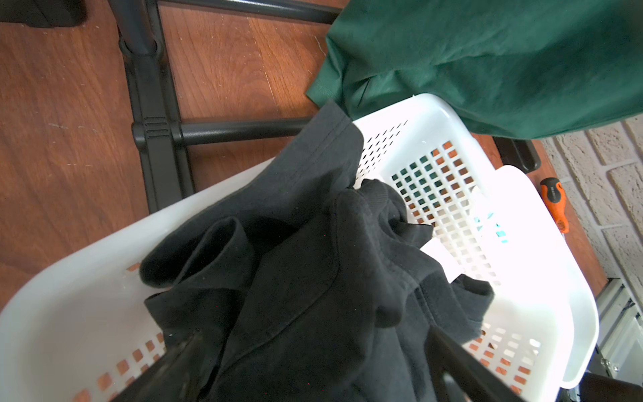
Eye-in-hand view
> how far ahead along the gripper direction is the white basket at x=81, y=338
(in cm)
Approximately 0.8 cm.
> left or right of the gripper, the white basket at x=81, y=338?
Left.
